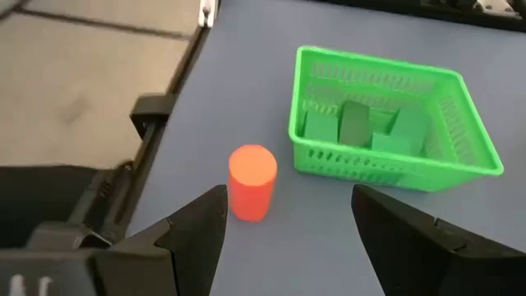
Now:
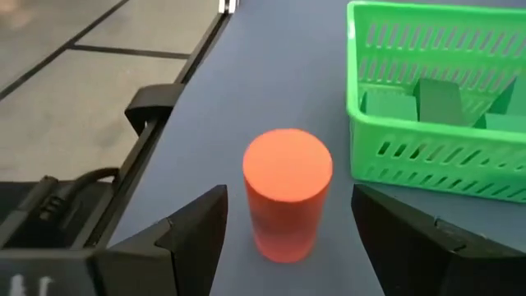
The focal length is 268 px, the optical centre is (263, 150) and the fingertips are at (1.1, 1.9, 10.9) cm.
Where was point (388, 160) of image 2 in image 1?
[314, 161]
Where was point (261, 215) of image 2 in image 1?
[238, 193]
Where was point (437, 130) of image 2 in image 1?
[343, 149]
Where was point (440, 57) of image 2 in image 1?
[359, 88]
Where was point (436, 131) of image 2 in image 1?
[342, 150]
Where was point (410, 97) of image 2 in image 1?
[335, 118]
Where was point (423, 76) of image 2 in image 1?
[348, 99]
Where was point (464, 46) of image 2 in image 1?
[373, 82]
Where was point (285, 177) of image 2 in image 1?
[251, 173]
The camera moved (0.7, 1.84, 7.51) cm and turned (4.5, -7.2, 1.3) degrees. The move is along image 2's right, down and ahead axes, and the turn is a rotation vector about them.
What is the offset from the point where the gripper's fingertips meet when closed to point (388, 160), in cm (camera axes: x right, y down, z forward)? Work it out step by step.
Match in image 1: (314, 161)
Lens distortion: small
Corrected for the turn = (314, 161) rotated by (-4.5, 7.2, -1.3) degrees = (351, 181)
Disparity in x = 351 − 388 = -37 px
Pixels from centre = 351 − 263 = 88 px
Depth = (focal length × move right − pixels from centre × move ahead) ÷ disparity = (268 × 0.7 − 88 × 7.51) ÷ (-37) = (187.6 − 660.88) ÷ (-37) = -473.28 ÷ (-37) = 12.8 cm
Right of the camera = (x − centre x) × depth ÷ focal length = (388 − 263) × 12.8 ÷ 268 = 6.0 cm
Down from the camera = (y − centre y) × depth ÷ focal length = (160 − 150) × 12.8 ÷ 268 = 0.5 cm
From the fingertips = (right, down, depth) − fingertips = (6.0, 0.5, 12.8) − (1.1, 1.9, 10.9) = (4.9, -1.4, 1.9) cm
Is that point where the fingertips would close? no
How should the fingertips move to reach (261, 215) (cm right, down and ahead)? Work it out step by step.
Match in image 1: (238, 193)
Lens distortion: small
Corrected for the turn = (238, 193) rotated by (-4.5, 7.2, -1.3) degrees = (273, 215)
Disparity in x = 273 − 261 = 12 px
Pixels from centre = 273 − 263 = 10 px
Depth = (focal length × move right − pixels from centre × move ahead) ÷ disparity = (268 × 0.7 − 10 × 7.51) ÷ 12 = (187.6 − 75.1) ÷ 12 = 112.5 ÷ 12 = 9.4 cm
Right of the camera = (x − centre x) × depth ÷ focal length = (261 − 263) × 9.4 ÷ 268 = -0.1 cm
Down from the camera = (y − centre y) × depth ÷ focal length = (215 − 150) × 9.4 ÷ 268 = 2.3 cm
From the fingertips = (right, down, depth) − fingertips = (-0.1, 2.3, 9.4) − (1.1, 1.9, 10.9) = (-1.2, 0.4, -1.5) cm
Is that point where the fingertips would close? yes
